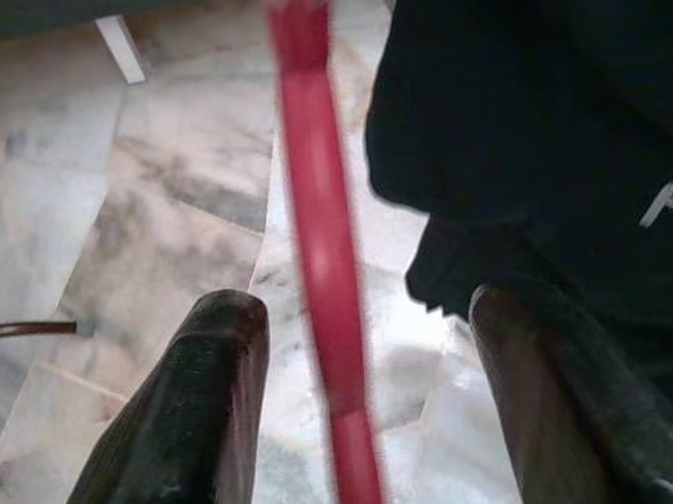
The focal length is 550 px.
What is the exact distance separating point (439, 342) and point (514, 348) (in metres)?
0.78

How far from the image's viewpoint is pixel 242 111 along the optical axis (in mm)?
1049

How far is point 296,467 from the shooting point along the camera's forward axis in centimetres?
76.4

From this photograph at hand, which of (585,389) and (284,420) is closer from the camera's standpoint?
(585,389)

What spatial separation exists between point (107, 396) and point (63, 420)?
7.3 centimetres

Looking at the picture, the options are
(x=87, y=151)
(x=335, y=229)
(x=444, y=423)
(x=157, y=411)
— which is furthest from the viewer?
(x=87, y=151)

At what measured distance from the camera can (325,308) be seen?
9.2 cm

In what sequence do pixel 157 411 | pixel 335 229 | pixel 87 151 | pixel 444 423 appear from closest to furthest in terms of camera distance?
1. pixel 157 411
2. pixel 335 229
3. pixel 444 423
4. pixel 87 151

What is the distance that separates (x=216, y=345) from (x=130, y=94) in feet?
3.69

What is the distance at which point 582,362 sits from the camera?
66mm

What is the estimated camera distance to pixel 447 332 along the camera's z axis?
84.3 cm

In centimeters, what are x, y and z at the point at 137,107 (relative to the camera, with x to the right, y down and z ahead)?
(-38.7, -28.0, 106.4)

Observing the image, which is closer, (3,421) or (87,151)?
(3,421)

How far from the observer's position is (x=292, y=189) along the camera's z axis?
9.6 cm

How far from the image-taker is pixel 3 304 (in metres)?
0.90

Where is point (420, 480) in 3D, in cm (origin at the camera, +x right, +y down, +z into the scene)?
(11.9, 32.3, 74.8)

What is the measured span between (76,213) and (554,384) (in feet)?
3.37

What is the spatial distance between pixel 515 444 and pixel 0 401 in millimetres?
940

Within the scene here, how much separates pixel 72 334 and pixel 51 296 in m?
0.11

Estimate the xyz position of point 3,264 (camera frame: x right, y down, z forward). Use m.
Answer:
(-0.573, 0.021, 0.928)

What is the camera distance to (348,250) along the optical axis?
9.3 centimetres

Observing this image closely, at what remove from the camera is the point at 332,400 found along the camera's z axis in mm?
94

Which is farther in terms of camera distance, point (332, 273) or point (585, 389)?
point (332, 273)
